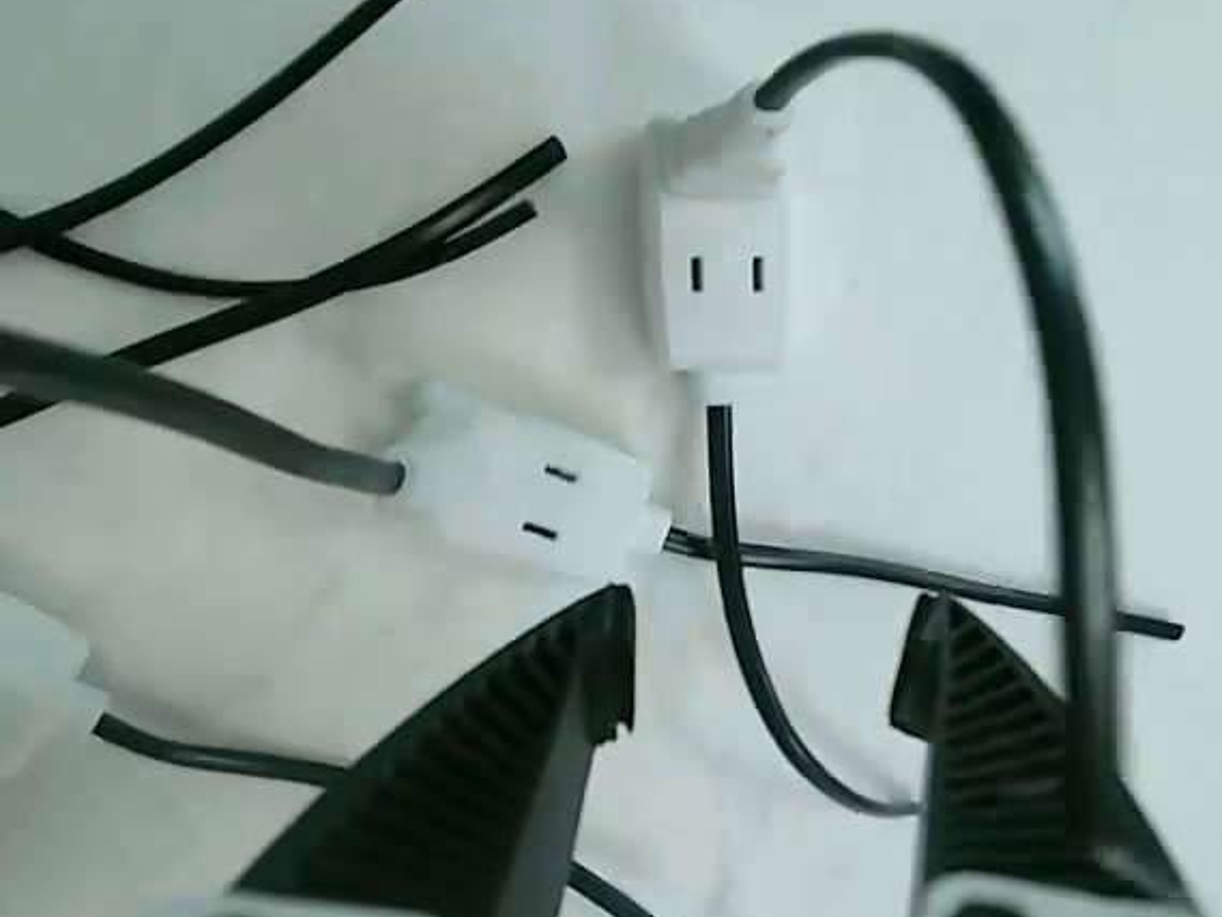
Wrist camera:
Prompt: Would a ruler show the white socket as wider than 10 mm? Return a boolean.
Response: True

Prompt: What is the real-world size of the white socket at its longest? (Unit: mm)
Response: 62 mm.

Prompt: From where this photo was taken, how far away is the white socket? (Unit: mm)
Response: 194 mm.

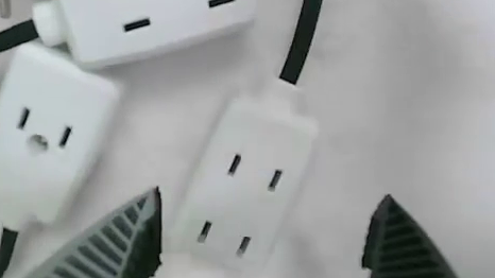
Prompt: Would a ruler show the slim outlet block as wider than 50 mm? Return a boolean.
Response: False

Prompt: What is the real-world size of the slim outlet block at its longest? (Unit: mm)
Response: 65 mm.

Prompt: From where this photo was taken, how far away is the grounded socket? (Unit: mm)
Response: 140 mm.

